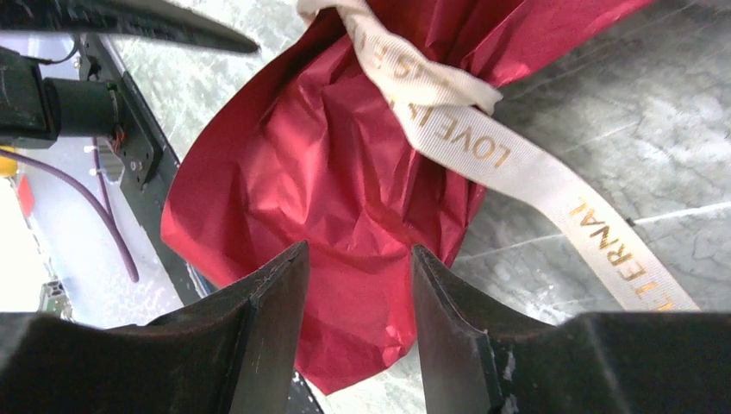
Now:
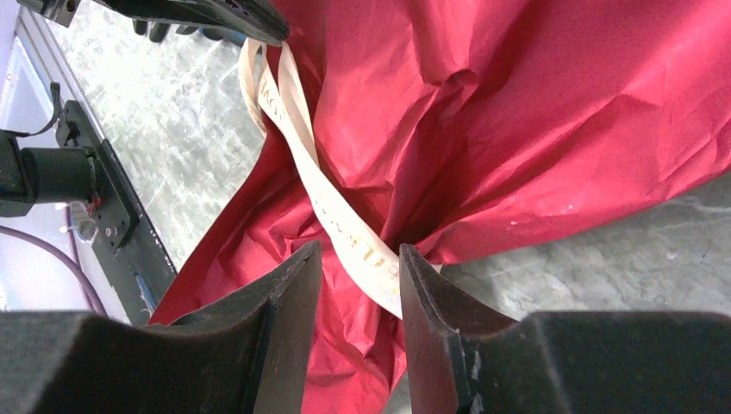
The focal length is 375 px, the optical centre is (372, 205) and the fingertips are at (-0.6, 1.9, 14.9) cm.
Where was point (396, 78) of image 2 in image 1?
out of view
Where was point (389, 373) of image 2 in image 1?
[438, 243]
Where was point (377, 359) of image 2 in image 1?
[421, 227]
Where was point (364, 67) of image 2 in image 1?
out of view
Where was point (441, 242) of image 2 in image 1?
[503, 42]
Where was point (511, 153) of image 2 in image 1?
out of view
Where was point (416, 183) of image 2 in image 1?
out of view
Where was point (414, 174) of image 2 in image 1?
out of view
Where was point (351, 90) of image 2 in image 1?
out of view
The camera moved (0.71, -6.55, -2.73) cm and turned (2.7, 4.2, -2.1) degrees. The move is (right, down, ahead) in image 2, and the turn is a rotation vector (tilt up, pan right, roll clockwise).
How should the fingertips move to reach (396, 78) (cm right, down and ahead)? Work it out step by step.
Match in image 1: out of view, so can't triangulate
Depth ≈ 16.6 cm
Right of the camera = (x − centre x) × depth / focal length = (396 − 372) × 16.6 / 375 = 1.1 cm
Down from the camera = (y − centre y) × depth / focal length = (78 − 205) × 16.6 / 375 = -5.6 cm
Offset = (right, down, depth) − fingertips = (1.1, -5.6, 16.6) − (-0.6, 1.9, 14.9) = (1.7, -7.5, 1.7) cm
Is that point where the fingertips would close? no
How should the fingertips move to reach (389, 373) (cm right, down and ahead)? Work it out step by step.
Match in image 1: (438, 243)
Lens distortion: small
Without the rotation = (438, 243) rotated by (-2.7, -4.2, 2.1) degrees = (409, 262)
Parallax in y = 262 − 373 = -111 px
Pixels from centre = 262 − 205 = 57 px
Depth = (focal length × move down − pixels from centre × move ahead) / parallax = (375 × (-6.55) − 57 × (-2.73)) / (-111) = (-2456.25 − (-155.61)) / (-111) = -2300.64 / (-111) = 20.7 cm
Right of the camera = (x − centre x) × depth / focal length = (389 − 372) × 20.7 / 375 = 0.9 cm
Down from the camera = (y − centre y) × depth / focal length = (373 − 205) × 20.7 / 375 = 9.3 cm
Offset = (right, down, depth) − fingertips = (0.9, 9.3, 20.7) − (-0.6, 1.9, 14.9) = (1.5, 7.4, 5.8) cm
Is that point where the fingertips would close? no
